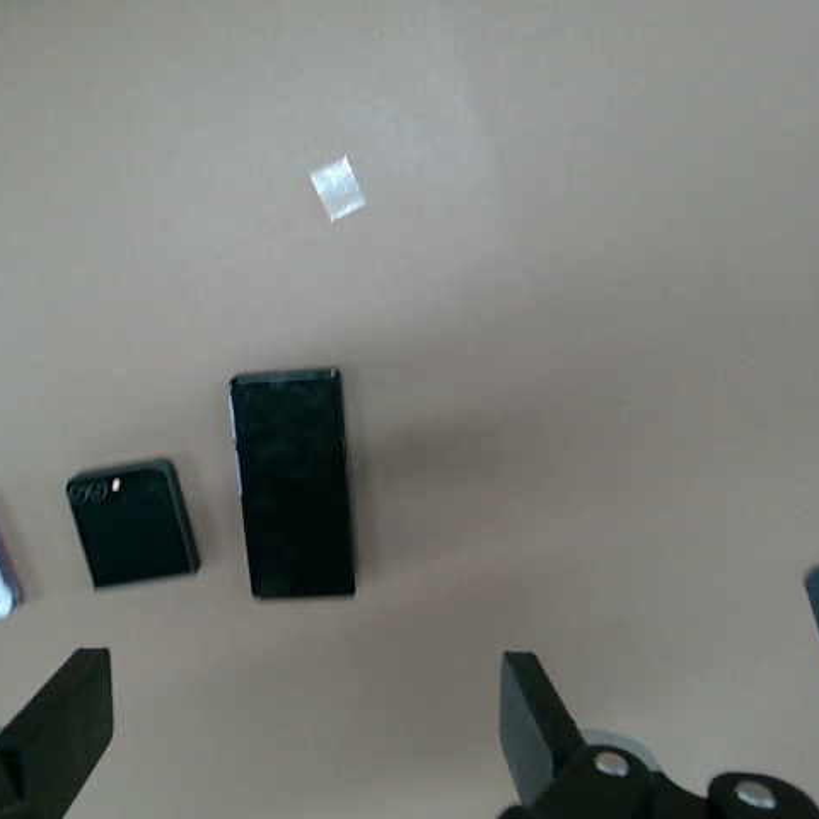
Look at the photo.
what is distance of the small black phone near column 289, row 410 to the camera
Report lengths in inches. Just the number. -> 16.5
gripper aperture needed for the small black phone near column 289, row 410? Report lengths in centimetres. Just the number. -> 7.1
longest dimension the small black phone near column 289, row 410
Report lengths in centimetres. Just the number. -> 15.6
